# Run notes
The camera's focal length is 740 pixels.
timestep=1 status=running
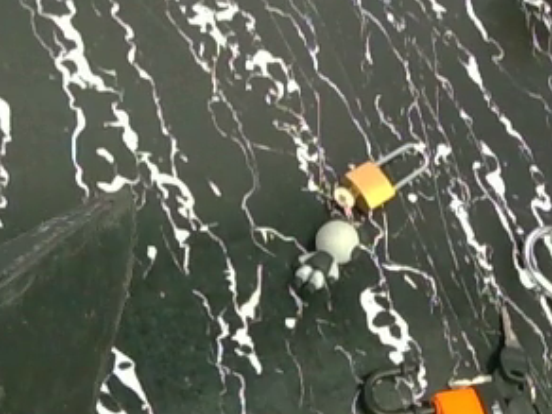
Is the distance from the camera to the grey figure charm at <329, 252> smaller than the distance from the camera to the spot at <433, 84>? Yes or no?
yes
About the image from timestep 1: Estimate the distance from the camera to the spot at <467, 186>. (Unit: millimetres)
541 millimetres
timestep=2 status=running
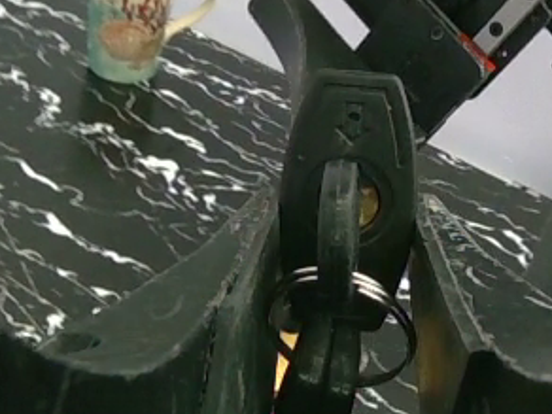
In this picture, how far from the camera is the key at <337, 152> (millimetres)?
127 millimetres
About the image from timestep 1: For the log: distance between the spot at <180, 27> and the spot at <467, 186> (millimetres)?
239 millimetres
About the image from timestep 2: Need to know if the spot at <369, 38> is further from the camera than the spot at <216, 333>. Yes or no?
yes
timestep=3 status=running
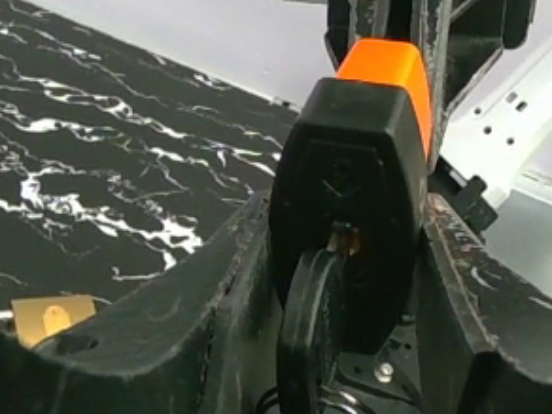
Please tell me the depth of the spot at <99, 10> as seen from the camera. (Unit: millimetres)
811 millimetres
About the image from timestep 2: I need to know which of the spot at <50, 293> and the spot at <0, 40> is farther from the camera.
the spot at <0, 40>
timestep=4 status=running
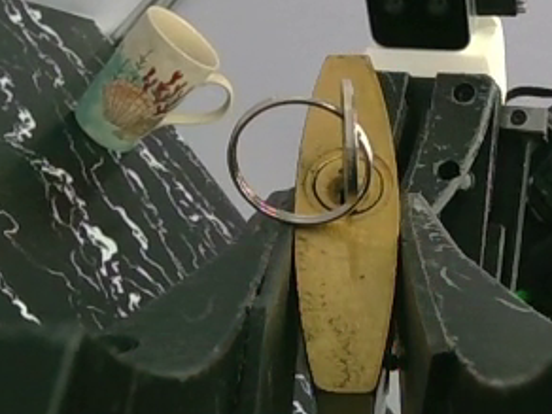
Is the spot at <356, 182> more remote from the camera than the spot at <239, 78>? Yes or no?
no
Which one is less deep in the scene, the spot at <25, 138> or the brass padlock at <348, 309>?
the brass padlock at <348, 309>
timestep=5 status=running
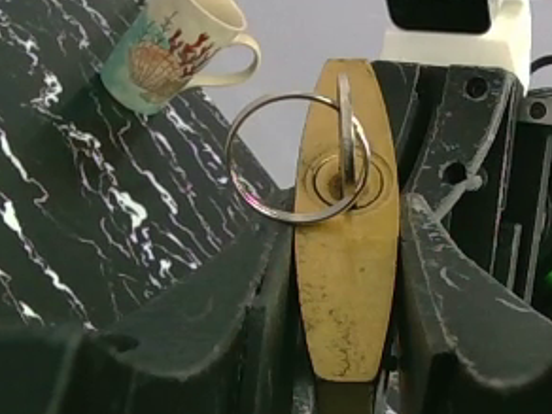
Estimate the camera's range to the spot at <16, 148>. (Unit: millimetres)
610 millimetres
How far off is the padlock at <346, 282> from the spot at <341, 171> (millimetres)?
19 millimetres
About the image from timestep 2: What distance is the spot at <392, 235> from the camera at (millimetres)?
130 millimetres
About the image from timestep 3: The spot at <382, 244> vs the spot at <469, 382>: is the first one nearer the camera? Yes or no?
no
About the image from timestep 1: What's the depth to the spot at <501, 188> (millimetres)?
552 millimetres
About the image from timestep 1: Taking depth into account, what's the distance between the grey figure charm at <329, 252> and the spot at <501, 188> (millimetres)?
174 millimetres
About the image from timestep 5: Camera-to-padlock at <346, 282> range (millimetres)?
119 millimetres
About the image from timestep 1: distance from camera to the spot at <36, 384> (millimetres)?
112 millimetres
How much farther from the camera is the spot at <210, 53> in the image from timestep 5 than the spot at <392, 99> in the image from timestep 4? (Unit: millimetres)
477 millimetres
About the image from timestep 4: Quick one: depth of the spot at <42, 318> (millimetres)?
562 millimetres
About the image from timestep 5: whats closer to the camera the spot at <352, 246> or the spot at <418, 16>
the spot at <352, 246>
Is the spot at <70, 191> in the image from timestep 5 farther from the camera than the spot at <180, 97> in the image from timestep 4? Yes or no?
no
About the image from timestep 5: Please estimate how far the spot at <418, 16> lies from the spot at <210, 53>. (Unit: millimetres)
489 millimetres
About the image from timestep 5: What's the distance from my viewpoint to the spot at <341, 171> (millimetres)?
125 millimetres
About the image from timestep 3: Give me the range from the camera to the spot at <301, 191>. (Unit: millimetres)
117 millimetres
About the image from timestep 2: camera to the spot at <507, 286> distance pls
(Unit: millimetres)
95 millimetres
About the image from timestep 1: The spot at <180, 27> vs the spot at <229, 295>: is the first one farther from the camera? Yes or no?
yes
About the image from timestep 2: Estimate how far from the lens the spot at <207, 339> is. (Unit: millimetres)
80 millimetres
